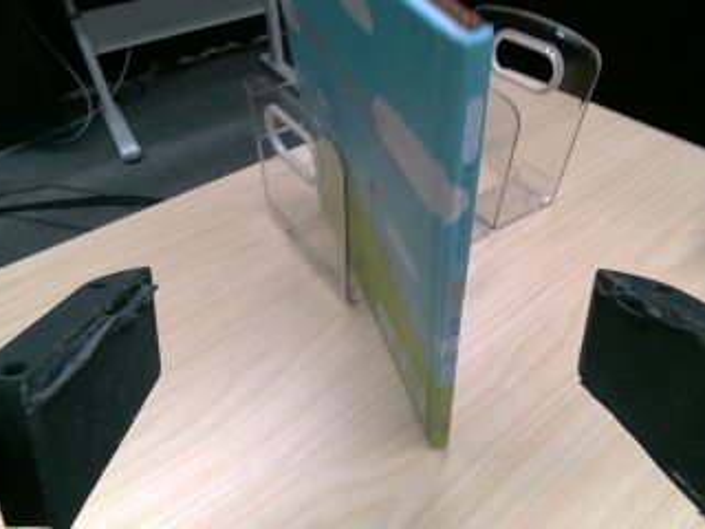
Tell me the distance between the camera and the surface at (x=40, y=137). -> 182.1 centimeters
Tell me the distance between the camera and the surface at (x=443, y=27). -> 11.9 centimeters
Tell me the distance between the camera and the surface at (x=14, y=40). -> 146.1 centimeters
Tell me the distance between the camera and the surface at (x=177, y=362). -> 35.0 centimeters
Tell me the distance between the camera and the surface at (x=210, y=384). -> 33.7 centimeters
Tell me the distance between the camera and the surface at (x=598, y=212). -> 46.2 centimeters
Report the depth value at the surface at (x=419, y=470). -> 29.7 centimeters
Please estimate how far the surface at (x=177, y=362) lies from the surface at (x=419, y=470). -> 18.8 centimeters
